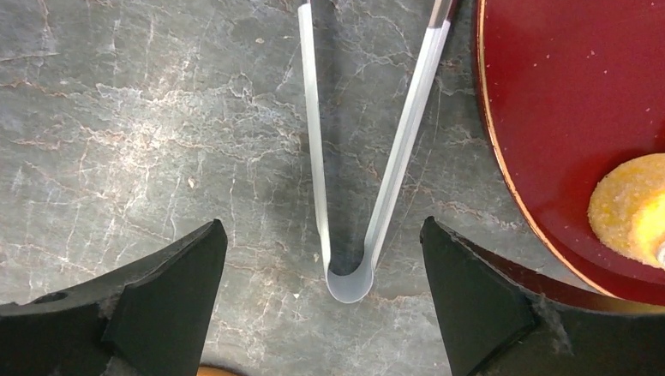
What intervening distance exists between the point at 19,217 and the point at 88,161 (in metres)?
0.05

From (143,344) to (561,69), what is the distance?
0.655 feet

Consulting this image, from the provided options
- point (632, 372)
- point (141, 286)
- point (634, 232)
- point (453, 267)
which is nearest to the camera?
point (632, 372)

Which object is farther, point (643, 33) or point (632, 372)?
point (643, 33)

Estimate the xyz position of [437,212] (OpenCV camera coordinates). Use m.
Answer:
(0.054, 0.013, 0.192)

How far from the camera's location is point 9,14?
15.7 centimetres

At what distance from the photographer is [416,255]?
0.647 ft

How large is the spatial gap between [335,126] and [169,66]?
0.08 metres

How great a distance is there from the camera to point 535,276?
0.09 metres

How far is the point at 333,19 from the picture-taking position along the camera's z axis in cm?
16.7

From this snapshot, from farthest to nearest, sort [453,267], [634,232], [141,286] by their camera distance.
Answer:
[634,232] → [453,267] → [141,286]

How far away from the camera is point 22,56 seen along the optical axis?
161mm

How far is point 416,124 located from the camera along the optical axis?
0.18m

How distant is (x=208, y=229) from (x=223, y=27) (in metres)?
0.09

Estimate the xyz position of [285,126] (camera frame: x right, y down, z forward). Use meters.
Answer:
(-0.022, -0.029, 0.176)

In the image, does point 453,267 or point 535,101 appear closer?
point 453,267

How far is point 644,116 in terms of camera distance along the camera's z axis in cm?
18.4

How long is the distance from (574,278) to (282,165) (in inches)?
6.79

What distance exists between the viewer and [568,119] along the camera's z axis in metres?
0.18

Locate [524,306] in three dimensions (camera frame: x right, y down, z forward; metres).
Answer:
(0.038, 0.023, 0.074)

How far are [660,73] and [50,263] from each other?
31.5 cm

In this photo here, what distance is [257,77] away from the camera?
0.559 feet
